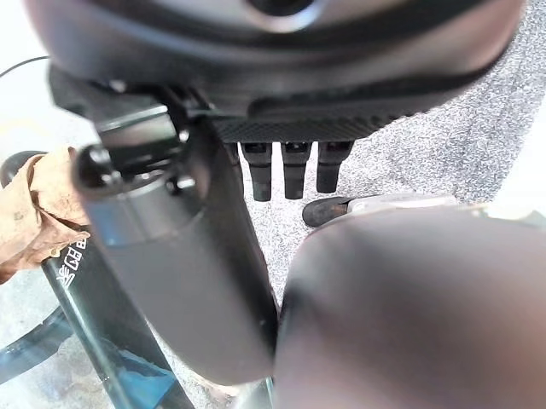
How far from the camera would you say the point at <346, 306> is in millimetres? No need to be exact. Digits only.
Answer:
88
Distance of the point at <108, 19> from the lens in millimetres? No need to be exact. Digits only.
Answer:
41
What's the spatial distance between the point at <65, 303> and the point at <346, 306> in millimetres? No need to be exact. Digits only.
Answer:
442
